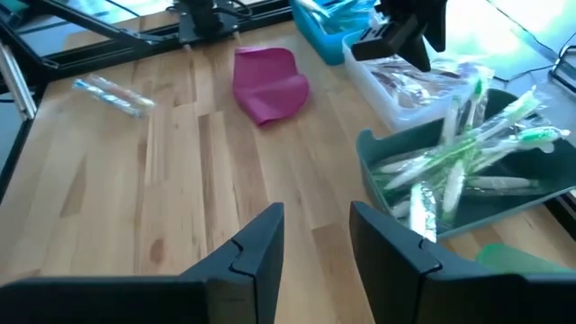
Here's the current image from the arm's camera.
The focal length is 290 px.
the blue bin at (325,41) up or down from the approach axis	up
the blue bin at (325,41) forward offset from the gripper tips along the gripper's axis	436 millimetres
